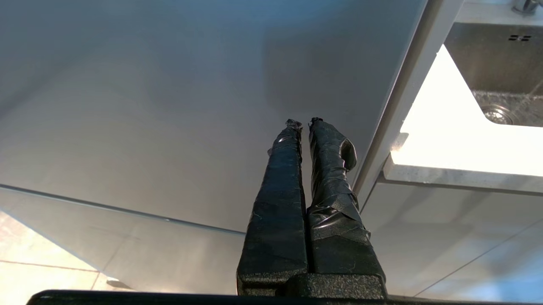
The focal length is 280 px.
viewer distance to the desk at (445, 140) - 17 in
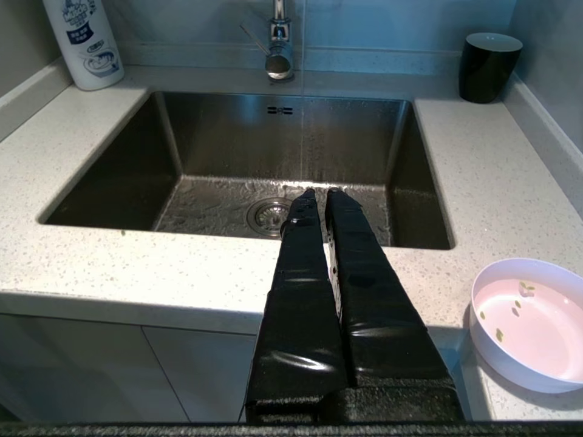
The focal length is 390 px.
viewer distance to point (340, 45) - 31 in
